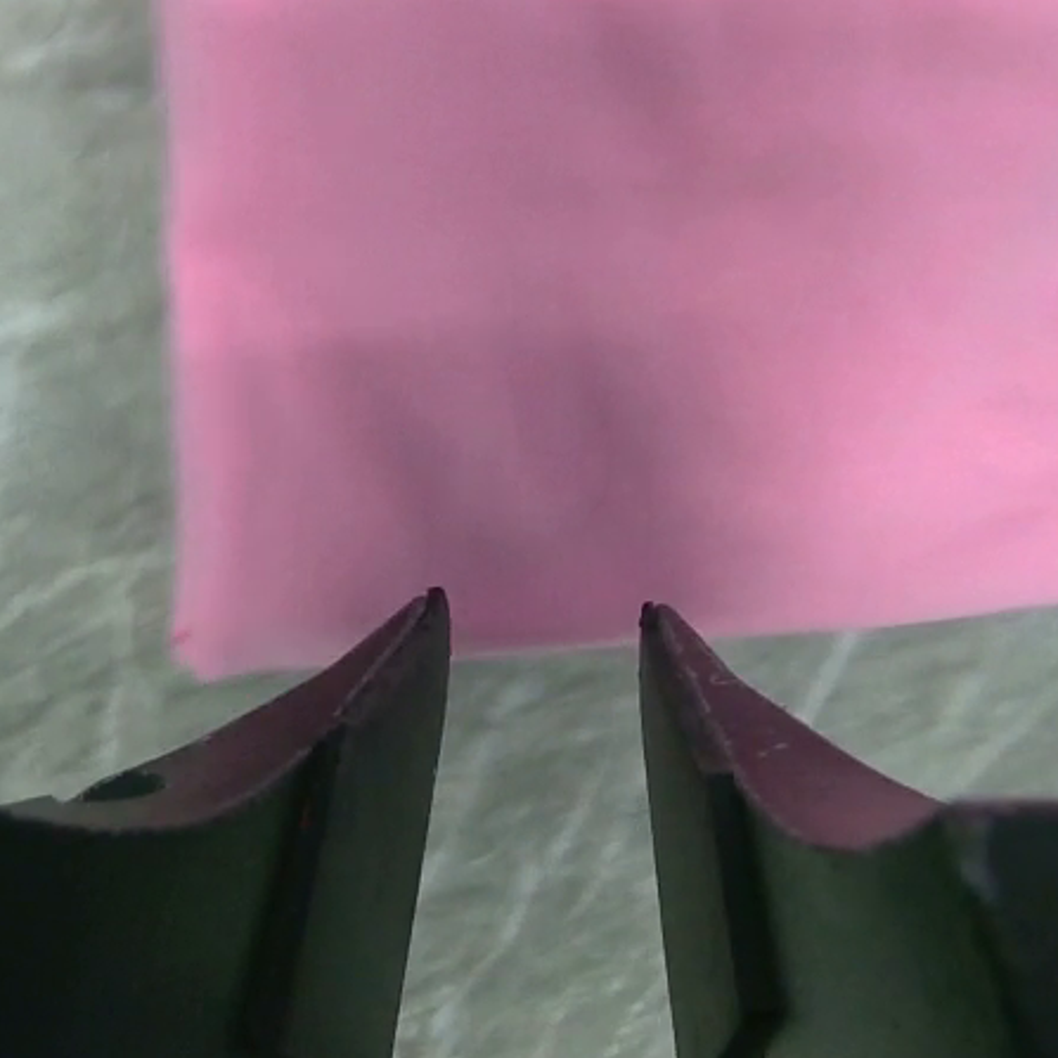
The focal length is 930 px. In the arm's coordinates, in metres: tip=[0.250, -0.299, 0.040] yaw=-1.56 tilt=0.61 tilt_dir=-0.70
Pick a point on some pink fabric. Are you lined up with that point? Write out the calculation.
Pink fabric: pixel (763, 285)
Where the gripper would land if it went straight down: (490, 554)
Gap right in the picture ≈ 0.052 m
Gap up in the picture ≈ 0.046 m
Picture right, in the arm's axes = (cos(yaw), sin(yaw)) = (cos(-1.56), sin(-1.56)) = (0.011, -1.000)
Picture up, in the arm's axes = (-sin(yaw), cos(yaw)) = (1.000, 0.011)
Move = gap right · picture right + gap up · picture up = 0.052 · (0.011, -1.000) + 0.046 · (1.000, 0.011) = (0.047, -0.051) m
Goal = tip + move = (0.250, -0.299) + (0.047, -0.051) = (0.297, -0.350) m
Distance to move = √(0.047² + (-0.051)²) = 0.069 m
Lined up (within 0.02 m)? 0.069 ≥ 0.02, so no
